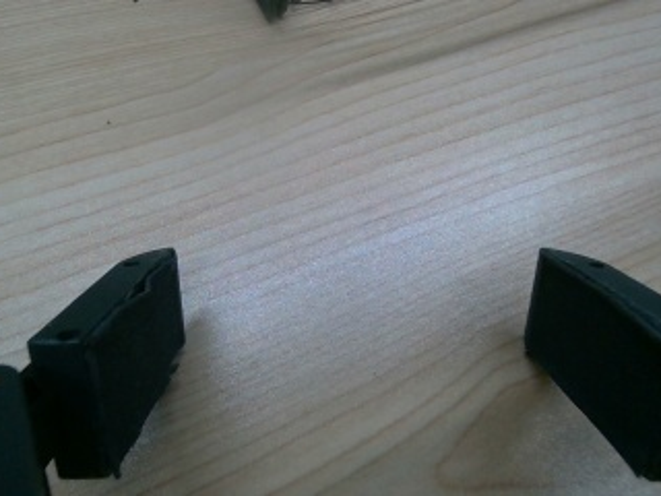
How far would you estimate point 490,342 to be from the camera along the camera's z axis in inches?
4.16

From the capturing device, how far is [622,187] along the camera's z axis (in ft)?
0.42

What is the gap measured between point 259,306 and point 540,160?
0.296ft

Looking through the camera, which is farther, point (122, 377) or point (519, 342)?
point (519, 342)

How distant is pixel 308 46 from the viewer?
0.15 m

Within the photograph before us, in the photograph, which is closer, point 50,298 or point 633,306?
point 633,306

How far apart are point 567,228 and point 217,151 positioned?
9.8cm

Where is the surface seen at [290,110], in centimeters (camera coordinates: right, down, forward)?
(-1.3, -4.2, 13.7)

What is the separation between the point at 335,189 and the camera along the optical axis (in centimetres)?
12.4

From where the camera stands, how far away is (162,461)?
9.0 cm

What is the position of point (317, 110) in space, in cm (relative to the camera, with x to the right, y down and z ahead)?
(-0.4, -4.2, 13.8)

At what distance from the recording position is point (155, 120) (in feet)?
0.44

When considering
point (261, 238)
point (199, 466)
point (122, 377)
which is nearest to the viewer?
point (122, 377)

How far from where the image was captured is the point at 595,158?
0.13m

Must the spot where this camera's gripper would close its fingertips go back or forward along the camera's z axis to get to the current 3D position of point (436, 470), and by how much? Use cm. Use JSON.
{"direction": "back", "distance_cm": 2.2}

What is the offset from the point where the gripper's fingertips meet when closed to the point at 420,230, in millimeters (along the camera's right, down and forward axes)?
(19, -12, 5)

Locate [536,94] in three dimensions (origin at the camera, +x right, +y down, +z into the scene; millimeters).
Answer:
(65, -49, 144)

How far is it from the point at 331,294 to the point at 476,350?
0.117 feet

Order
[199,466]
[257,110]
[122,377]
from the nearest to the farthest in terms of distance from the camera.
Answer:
[122,377] < [199,466] < [257,110]

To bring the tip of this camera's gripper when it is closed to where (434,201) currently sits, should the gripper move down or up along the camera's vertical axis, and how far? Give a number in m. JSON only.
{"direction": "up", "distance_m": 0.020}

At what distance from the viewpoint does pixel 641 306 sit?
0.07 m

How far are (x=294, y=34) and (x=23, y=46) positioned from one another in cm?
9.3

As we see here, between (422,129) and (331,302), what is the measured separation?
6.2 centimetres

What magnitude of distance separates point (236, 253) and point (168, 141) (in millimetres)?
44

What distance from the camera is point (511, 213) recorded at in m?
0.12

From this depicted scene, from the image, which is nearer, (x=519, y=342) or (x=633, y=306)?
(x=633, y=306)

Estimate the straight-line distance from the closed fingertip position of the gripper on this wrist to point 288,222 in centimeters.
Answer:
2.2
